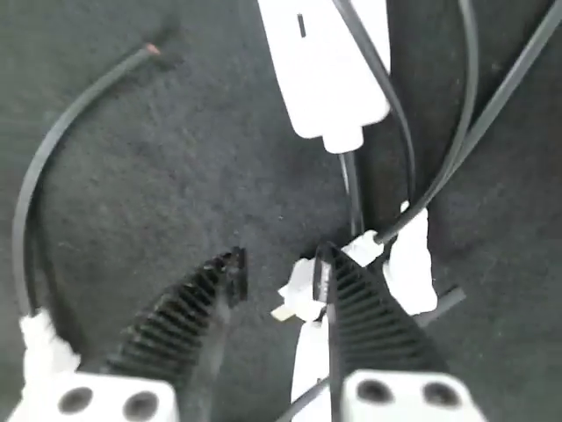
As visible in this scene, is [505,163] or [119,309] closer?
[505,163]

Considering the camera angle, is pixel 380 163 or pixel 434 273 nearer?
pixel 380 163

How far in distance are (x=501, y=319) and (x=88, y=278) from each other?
17.8 centimetres

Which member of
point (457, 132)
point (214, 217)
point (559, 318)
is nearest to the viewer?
point (457, 132)

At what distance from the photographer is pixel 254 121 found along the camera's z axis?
13.3 cm

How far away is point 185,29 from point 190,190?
5.4cm

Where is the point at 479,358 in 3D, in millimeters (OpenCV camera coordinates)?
(95, 71, 186)

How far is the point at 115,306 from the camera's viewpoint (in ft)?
0.575

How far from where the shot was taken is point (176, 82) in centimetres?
12.7

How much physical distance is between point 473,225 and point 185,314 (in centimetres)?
11.2

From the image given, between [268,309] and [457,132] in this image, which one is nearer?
[457,132]

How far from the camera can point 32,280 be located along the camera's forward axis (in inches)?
6.56

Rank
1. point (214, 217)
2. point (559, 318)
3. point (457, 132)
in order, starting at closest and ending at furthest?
point (457, 132)
point (214, 217)
point (559, 318)

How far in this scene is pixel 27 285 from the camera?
6.47 inches

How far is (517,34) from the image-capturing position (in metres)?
0.119

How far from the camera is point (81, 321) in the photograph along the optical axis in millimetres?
180

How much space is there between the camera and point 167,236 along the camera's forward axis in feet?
0.514

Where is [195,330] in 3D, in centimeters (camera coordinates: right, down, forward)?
(-1.9, 3.0, 9.5)

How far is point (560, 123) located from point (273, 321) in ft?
0.433

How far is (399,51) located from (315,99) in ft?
0.108

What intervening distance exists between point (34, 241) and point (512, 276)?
0.192 m

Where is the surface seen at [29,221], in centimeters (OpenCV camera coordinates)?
(-9.5, 0.7, 15.4)

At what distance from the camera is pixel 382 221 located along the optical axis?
15.1cm
